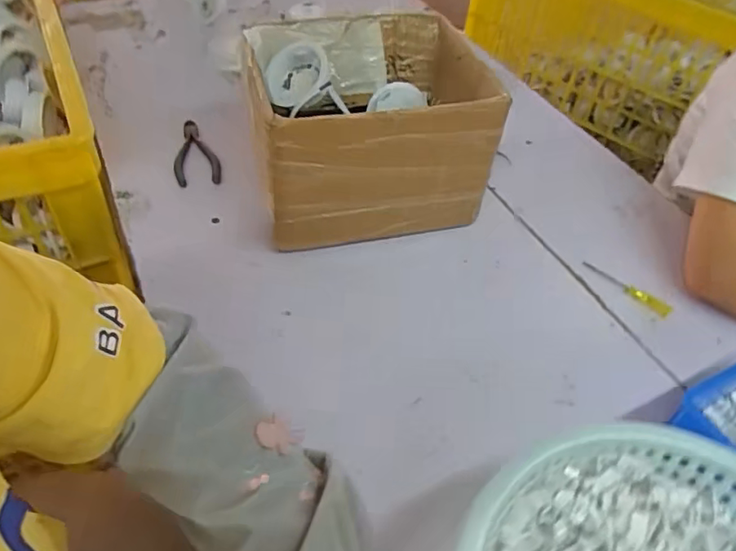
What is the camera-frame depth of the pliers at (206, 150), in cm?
66.6
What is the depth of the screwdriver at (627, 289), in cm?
56.5
